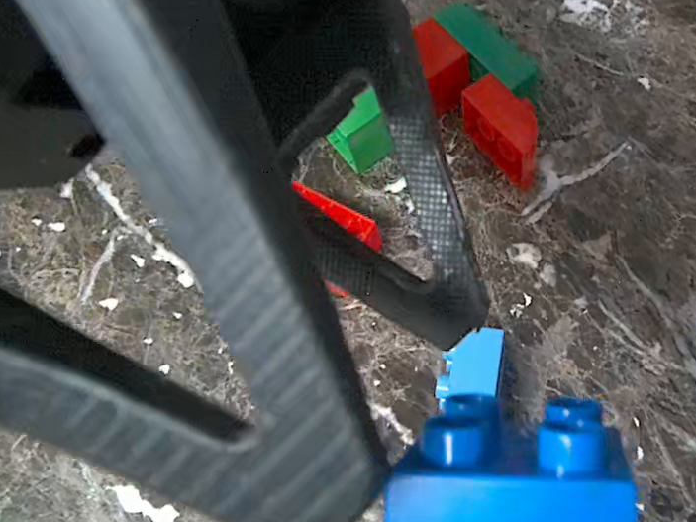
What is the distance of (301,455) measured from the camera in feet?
0.25

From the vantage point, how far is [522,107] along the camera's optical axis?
12.39 inches

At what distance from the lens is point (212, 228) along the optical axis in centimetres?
7.1

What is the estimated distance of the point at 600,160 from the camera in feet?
1.08

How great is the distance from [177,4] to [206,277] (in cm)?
2.5

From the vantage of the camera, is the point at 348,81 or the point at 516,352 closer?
the point at 348,81

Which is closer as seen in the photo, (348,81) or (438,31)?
(348,81)

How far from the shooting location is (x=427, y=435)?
89 mm

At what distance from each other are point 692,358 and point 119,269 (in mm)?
277

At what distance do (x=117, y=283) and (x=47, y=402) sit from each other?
0.28 metres

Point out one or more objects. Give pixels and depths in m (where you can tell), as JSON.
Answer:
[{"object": "dark green brick", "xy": [495, 50], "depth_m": 0.333}, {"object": "lighter green brick", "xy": [363, 131]}]

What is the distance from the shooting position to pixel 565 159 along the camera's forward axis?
0.33m

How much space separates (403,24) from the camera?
155 millimetres

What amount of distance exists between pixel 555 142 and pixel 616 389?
128 millimetres

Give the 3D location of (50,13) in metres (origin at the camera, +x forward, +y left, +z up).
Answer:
(0.066, 0.025, 0.021)

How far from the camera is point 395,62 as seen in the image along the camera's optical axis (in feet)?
0.50

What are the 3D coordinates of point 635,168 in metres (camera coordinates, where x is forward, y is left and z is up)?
(0.323, -0.150, 0.045)

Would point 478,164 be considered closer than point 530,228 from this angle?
No
